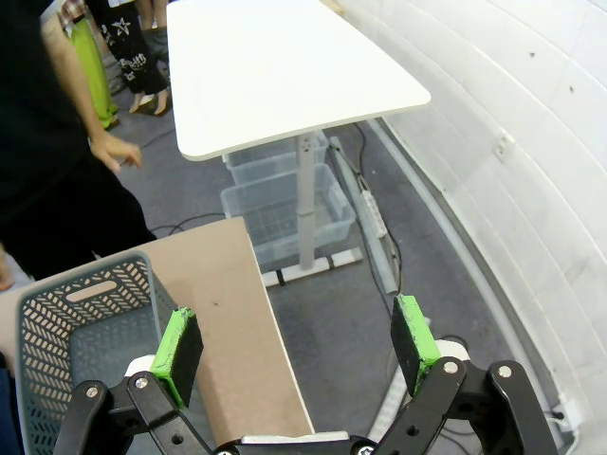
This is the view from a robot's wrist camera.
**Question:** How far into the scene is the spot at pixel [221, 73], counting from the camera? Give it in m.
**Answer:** 0.815 m

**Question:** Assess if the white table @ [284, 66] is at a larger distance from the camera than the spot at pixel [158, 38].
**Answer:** nope

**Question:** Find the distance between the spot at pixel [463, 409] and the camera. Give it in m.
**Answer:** 0.087 m

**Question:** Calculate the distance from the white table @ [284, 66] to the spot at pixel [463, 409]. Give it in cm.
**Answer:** 88.4 cm

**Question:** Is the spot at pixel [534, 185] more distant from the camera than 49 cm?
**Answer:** yep

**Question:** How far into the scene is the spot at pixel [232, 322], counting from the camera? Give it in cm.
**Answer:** 46.2 cm

